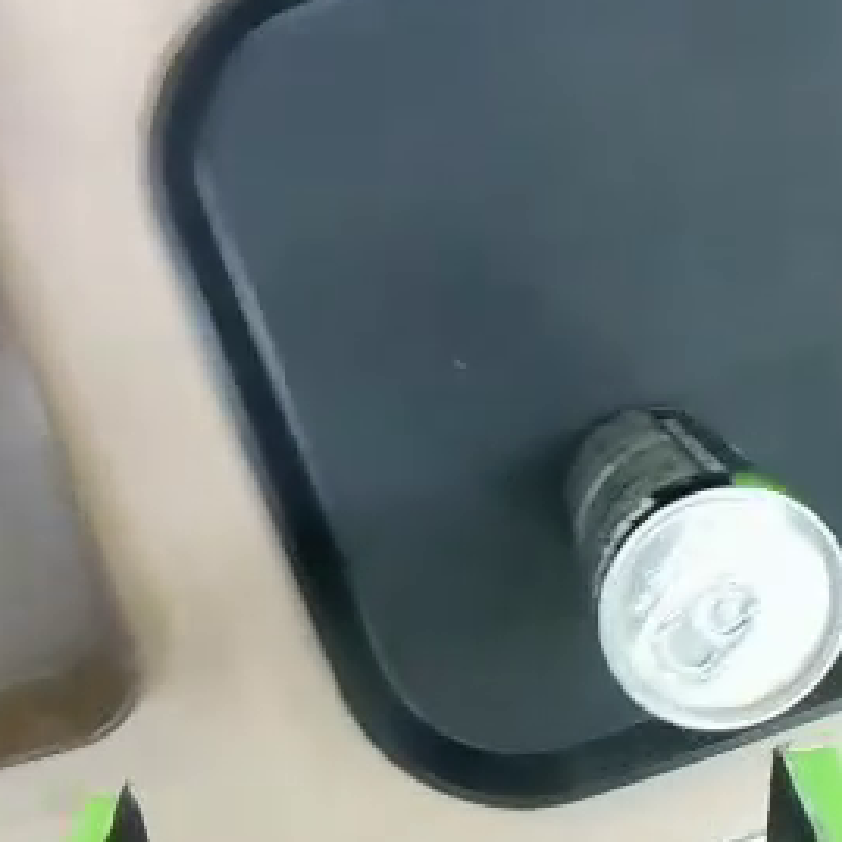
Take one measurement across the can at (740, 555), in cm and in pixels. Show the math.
Actual size ≈ 5.0 cm
Edge pixels: (590, 593), (830, 533)
Apparent size = √((830 − 590)² + (593 − 533)²) = 247 px
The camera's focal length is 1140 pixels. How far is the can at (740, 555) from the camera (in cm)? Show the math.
Distance from the camera = focal length × actual size ÷ apparent size = 1140 × 5.0 ÷ 247 = 23.1 cm
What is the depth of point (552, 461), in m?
0.334
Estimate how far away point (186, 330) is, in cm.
32.9
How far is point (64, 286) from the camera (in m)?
0.327
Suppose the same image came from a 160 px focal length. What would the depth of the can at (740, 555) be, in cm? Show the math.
Distance from the camera = focal length × actual size ÷ apparent size = 160 × 5.0 ÷ 247 = 3.2 cm
